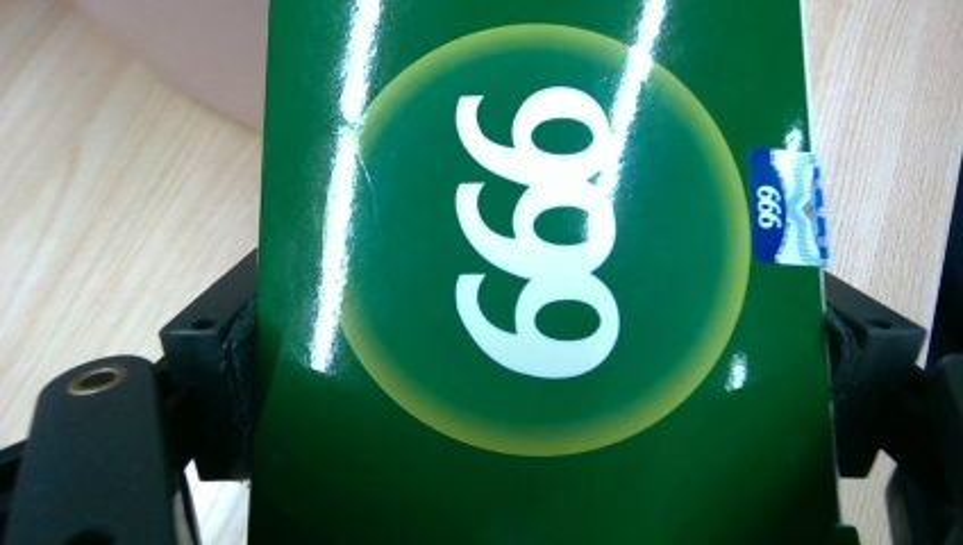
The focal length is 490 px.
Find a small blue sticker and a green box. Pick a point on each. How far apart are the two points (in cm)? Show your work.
Small blue sticker: pixel (786, 198), depth ≈ 7.4 cm
Green box: pixel (543, 373), depth ≈ 7.2 cm
Gap across the image ≈ 4.5 cm
Depth gap = 7.4 - 7.2 = 0.2 cm
Total distance = √(gap across the image² + depth gap²) = √(4.5² + 0.2²) = 4.5 cm
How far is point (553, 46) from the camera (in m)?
0.076
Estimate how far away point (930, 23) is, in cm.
21.0
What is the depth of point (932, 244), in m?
0.184
